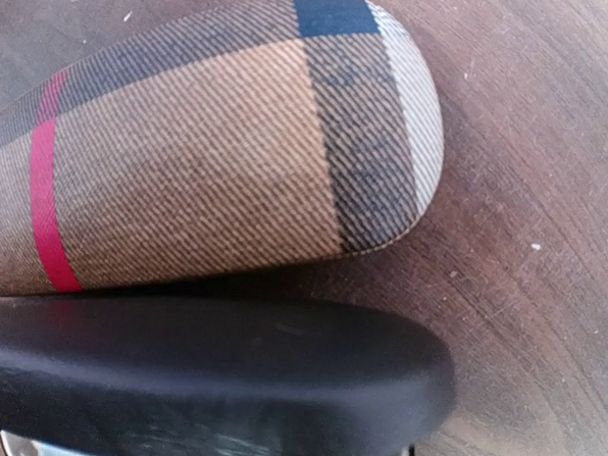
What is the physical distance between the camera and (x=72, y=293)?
0.228ft

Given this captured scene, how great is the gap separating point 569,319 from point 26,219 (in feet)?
0.523

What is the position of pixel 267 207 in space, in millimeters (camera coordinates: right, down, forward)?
(-6, -4, 60)

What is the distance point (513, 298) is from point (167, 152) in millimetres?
101

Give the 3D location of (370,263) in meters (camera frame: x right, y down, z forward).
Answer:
(0.019, 0.010, 0.096)

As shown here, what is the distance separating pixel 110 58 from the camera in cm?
6.6

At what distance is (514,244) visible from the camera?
0.296ft

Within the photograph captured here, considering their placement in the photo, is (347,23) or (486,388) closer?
(347,23)

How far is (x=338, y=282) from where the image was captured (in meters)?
0.097

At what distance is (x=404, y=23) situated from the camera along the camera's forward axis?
0.299ft

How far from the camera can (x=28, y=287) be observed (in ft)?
0.227

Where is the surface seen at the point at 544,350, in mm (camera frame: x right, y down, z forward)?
(79, 40, 90)

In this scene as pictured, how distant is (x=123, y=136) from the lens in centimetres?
6.1

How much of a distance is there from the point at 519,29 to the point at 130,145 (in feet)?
0.393

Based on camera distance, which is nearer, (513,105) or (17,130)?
(17,130)

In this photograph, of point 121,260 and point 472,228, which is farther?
point 472,228

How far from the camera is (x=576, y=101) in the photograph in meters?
0.085

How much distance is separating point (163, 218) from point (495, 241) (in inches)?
3.45

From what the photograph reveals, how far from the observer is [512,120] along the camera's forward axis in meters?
0.089

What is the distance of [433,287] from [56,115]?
10.9 centimetres
